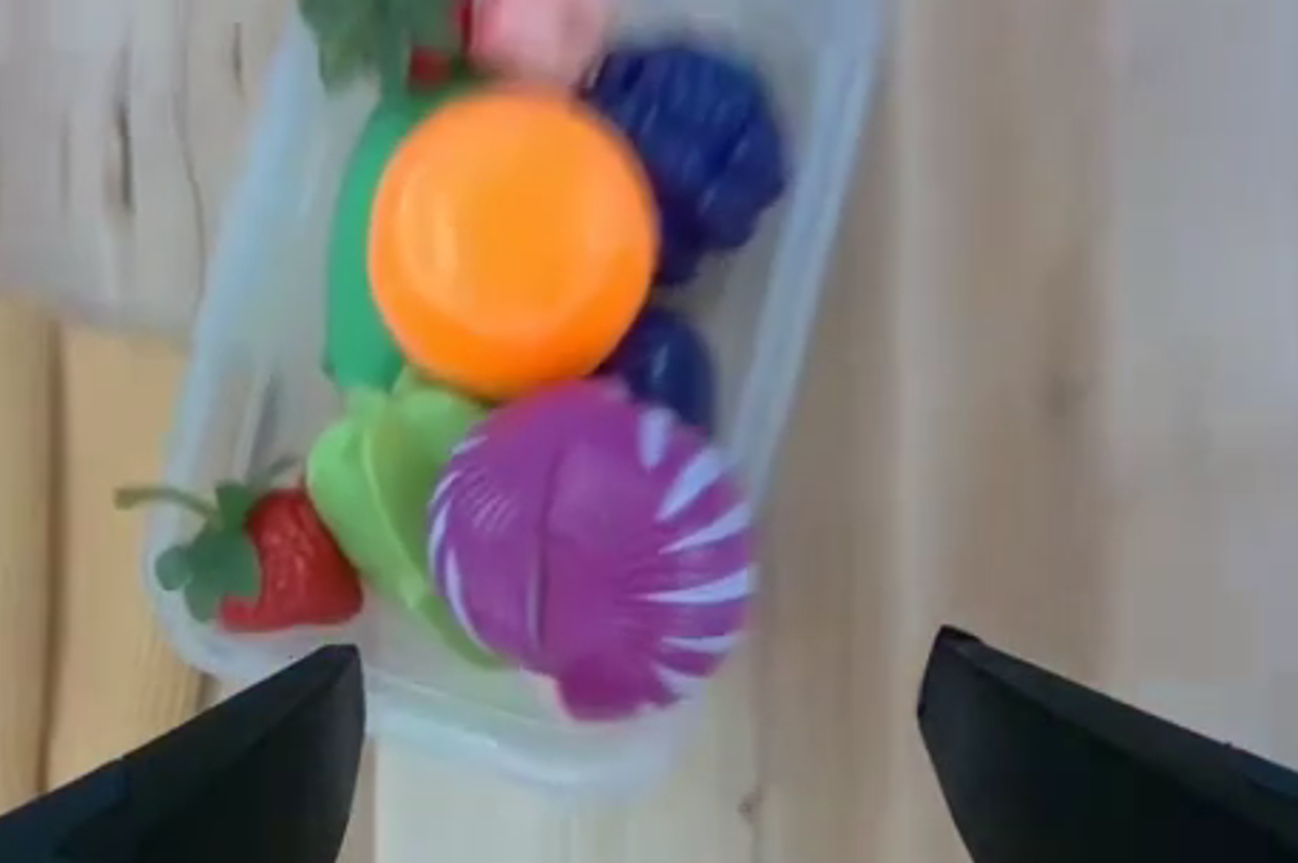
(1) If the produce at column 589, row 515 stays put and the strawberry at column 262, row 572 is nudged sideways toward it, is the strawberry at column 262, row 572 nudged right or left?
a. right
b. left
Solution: a.
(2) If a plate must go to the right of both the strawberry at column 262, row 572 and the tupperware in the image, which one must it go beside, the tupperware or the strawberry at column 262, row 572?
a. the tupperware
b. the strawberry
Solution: a.
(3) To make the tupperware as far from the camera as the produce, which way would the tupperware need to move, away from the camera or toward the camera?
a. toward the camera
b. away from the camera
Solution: a.
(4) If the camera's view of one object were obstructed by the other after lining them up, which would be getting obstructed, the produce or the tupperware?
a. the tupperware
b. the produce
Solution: a.
